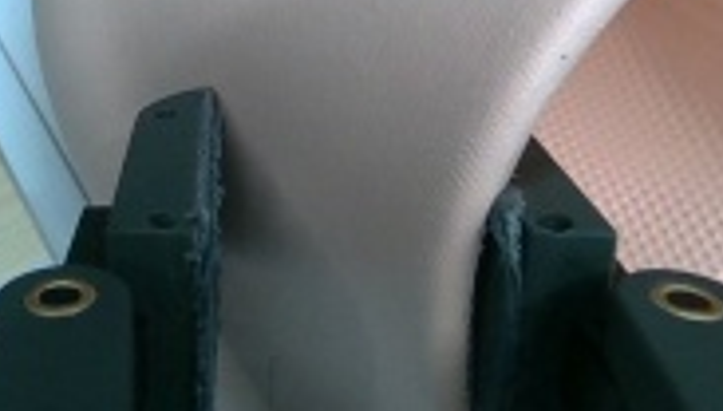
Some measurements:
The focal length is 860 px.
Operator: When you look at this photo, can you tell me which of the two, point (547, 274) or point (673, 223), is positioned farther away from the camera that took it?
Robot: point (673, 223)
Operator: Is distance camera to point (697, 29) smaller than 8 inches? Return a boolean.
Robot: true
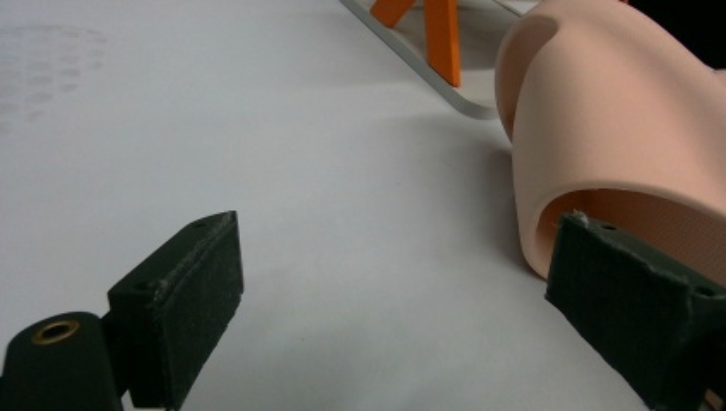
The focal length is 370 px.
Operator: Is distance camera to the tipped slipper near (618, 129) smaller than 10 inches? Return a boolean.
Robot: true
